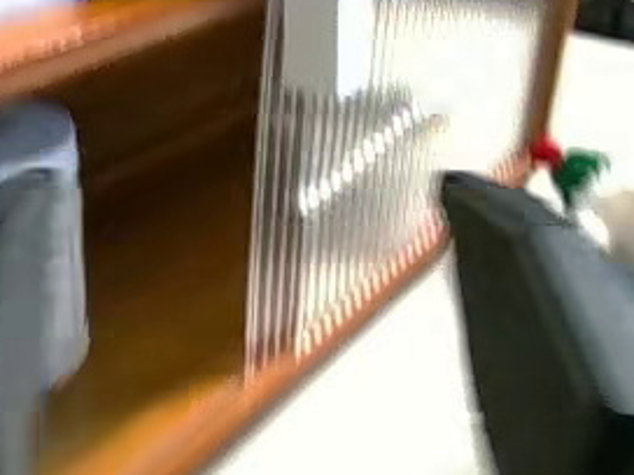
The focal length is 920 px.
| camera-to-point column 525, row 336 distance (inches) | 3.7 |
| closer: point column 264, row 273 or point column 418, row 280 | point column 264, row 273 |
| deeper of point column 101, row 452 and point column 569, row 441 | point column 101, row 452 |
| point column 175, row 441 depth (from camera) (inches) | 11.7 |
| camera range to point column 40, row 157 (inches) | 11.0 |
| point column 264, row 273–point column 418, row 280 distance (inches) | 4.0 |
